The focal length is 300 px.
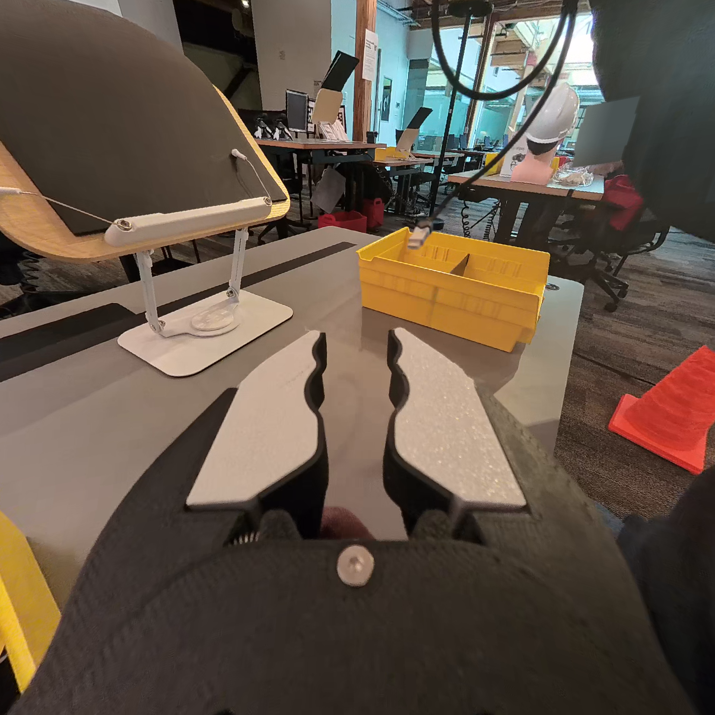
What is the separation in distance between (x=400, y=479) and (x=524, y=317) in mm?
414

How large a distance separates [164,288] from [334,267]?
0.357 m

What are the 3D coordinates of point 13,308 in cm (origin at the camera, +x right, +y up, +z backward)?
(-172.4, 24.5, -150.2)

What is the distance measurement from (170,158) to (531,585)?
0.492 metres

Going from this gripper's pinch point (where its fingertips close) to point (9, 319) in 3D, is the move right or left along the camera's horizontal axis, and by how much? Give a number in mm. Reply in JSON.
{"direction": "left", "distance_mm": 549}

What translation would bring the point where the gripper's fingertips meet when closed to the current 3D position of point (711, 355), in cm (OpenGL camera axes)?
(119.4, -0.4, -87.1)

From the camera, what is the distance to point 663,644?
17.6cm

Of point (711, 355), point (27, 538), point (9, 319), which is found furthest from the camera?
point (711, 355)

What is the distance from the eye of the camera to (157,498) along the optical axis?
0.206 feet

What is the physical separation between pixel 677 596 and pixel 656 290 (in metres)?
3.447

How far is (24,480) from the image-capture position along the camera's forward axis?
26.9cm

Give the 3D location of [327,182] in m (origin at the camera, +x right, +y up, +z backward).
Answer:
(-0.353, 2.062, -3.530)

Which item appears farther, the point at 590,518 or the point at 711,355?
the point at 711,355

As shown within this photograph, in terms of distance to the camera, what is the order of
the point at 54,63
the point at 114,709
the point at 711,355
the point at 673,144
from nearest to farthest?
the point at 114,709 < the point at 673,144 < the point at 54,63 < the point at 711,355

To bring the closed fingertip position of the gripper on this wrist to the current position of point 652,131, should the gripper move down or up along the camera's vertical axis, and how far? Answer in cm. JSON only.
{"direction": "up", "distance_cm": 10.9}

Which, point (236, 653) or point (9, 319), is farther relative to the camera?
point (9, 319)

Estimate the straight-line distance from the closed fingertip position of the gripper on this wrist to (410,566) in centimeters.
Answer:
10.4

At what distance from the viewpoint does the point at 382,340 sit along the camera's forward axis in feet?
1.560

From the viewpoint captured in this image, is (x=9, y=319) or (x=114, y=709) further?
(x=9, y=319)

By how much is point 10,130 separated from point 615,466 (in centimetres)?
165.0

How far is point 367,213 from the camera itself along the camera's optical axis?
358.9cm

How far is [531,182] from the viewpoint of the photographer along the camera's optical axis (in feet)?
5.015

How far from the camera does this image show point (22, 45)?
11.98 inches

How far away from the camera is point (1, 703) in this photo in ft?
0.527

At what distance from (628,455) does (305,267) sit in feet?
4.563

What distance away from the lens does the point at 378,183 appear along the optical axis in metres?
3.376

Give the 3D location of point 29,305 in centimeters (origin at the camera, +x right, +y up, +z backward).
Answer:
(-160.7, 25.6, -147.0)
